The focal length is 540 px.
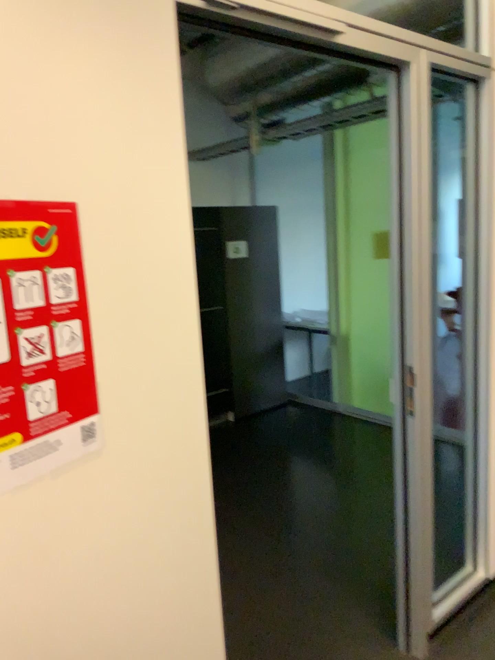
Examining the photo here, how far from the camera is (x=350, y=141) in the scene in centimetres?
451

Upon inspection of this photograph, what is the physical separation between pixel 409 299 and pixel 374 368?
2930mm

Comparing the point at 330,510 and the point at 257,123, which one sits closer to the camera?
the point at 330,510

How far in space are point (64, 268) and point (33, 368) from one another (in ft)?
0.54

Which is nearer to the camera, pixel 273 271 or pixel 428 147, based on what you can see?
pixel 428 147

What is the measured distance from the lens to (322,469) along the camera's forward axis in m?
3.80

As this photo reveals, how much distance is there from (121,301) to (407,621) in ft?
5.67

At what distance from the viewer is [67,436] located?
0.89m

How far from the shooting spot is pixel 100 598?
3.14ft

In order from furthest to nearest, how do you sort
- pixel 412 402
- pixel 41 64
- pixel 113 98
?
pixel 412 402
pixel 113 98
pixel 41 64

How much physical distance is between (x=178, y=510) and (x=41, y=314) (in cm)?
53

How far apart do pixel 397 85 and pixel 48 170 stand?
1291 millimetres

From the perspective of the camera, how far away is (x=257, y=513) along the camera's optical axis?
3229mm

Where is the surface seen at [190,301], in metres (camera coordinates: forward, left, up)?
(1.14, 0.12, 0.04)

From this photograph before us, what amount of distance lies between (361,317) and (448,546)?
110 inches

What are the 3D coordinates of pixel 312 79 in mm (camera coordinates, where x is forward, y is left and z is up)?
(3170, -381, 1413)

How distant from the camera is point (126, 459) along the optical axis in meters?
1.01

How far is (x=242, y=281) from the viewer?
469 cm

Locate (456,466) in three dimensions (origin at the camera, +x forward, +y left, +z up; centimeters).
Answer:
(207, -80, -55)

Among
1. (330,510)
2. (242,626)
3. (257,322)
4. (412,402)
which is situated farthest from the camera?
(257,322)

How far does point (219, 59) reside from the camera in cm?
339

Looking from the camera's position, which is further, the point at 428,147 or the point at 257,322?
the point at 257,322

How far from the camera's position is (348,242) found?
183 inches
